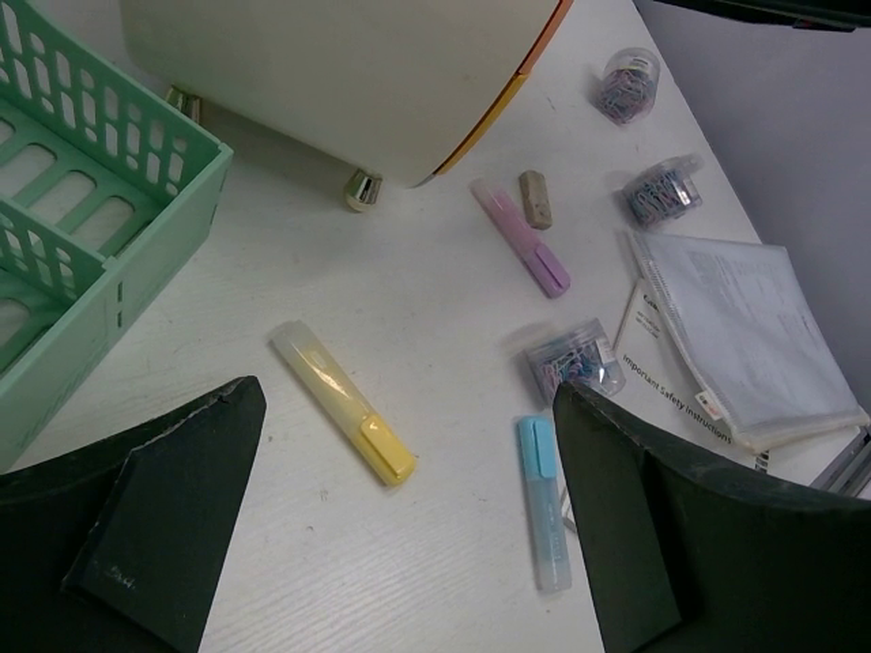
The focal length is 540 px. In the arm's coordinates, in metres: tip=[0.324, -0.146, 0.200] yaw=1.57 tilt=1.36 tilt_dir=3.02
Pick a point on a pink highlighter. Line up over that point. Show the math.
Pink highlighter: at (494, 200)
Where the gripper would land: (256, 484)
Offset right in the image: about 0.158 m
Offset up in the image: about 0.242 m
Image right, in the arm's axes = (cos(yaw), sin(yaw)) = (cos(1.57), sin(1.57)) = (0.001, 1.000)
Image up, in the arm's axes = (-sin(yaw), cos(yaw)) = (-1.000, 0.001)
Move = offset right * image right + offset up * image up = 0.158 * (0.001, 1.000) + 0.242 * (-1.000, 0.001) = (-0.242, 0.158) m
Target = tip + move = (0.324, -0.146) + (-0.242, 0.158) = (0.082, 0.012) m
Length of the move = sqrt((-0.242)^2 + 0.158^2) = 0.289 m
Lined up to begin with (within 0.02 m)? 0.289 >= 0.02, so no
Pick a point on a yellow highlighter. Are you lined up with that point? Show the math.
Yellow highlighter: at (294, 340)
Where the gripper would land: (256, 484)
Offset right in the image: about 0.009 m
Offset up in the image: about 0.083 m
Image right, in the arm's axes = (cos(yaw), sin(yaw)) = (cos(1.57), sin(1.57)) = (0.001, 1.000)
Image up, in the arm's axes = (-sin(yaw), cos(yaw)) = (-1.000, 0.001)
Move = offset right * image right + offset up * image up = 0.009 * (0.001, 1.000) + 0.083 * (-1.000, 0.001) = (-0.083, 0.009) m
Target = tip + move = (0.324, -0.146) + (-0.083, 0.009) = (0.241, -0.137) m
Length of the move = sqrt((-0.083)^2 + 0.009^2) = 0.083 m
Lined up (within 0.02 m)? 0.083 >= 0.02, so no
